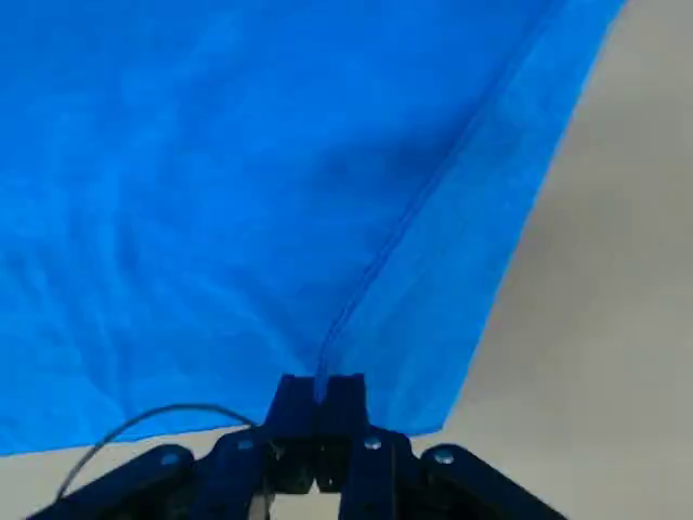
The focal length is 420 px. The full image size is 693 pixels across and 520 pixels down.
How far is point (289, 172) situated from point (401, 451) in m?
0.205

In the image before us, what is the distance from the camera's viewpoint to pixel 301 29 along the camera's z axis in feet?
0.781

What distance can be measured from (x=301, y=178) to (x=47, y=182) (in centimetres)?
18.2

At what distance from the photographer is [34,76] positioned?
0.264 m

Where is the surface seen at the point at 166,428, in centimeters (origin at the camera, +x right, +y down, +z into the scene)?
(-16.5, 14.8, 37.5)

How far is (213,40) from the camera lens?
245 millimetres

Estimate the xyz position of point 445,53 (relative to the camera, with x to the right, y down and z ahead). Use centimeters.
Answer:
(5.4, -11.9, 23.5)

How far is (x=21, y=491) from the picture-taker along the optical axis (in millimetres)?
436

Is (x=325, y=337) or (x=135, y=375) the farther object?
(x=135, y=375)

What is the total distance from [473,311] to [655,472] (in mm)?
214

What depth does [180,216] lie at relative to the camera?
0.291 meters

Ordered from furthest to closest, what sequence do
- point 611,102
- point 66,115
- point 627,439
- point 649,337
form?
point 627,439, point 649,337, point 66,115, point 611,102

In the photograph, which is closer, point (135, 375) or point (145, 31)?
point (145, 31)

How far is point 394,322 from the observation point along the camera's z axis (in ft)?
1.016

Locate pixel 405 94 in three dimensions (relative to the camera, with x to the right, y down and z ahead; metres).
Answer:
(0.033, -0.100, 0.246)

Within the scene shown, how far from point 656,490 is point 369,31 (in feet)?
1.374

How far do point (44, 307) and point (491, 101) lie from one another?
1.198 feet

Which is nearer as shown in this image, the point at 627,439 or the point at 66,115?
the point at 66,115

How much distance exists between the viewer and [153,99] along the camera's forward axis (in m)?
0.262

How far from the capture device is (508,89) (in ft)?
0.795

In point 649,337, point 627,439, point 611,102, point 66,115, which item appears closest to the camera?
point 611,102

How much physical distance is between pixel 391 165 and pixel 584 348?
193 millimetres

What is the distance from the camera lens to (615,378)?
30.9cm
